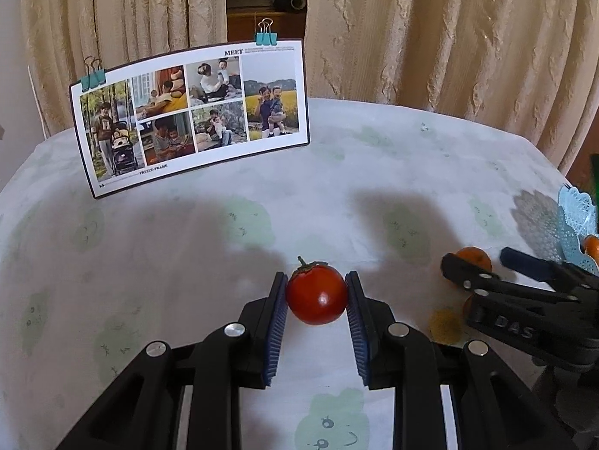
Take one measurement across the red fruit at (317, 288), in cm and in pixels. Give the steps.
True span ≈ 2.7 cm
Opposite edges: (310, 324), (324, 262)
Span in pixels = sqrt((324 - 310)^2 + (324 - 262)^2) = 64 px
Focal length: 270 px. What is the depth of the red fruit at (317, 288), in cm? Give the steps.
Depth = focal length * true span / span in pixels = 270 * 2.7 / 64 = 11.4 cm
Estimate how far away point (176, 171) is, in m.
0.283
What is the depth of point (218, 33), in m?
0.468
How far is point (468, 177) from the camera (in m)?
0.336
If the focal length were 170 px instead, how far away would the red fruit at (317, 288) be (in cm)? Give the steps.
Depth = focal length * true span / span in pixels = 170 * 2.7 / 64 = 7.2 cm
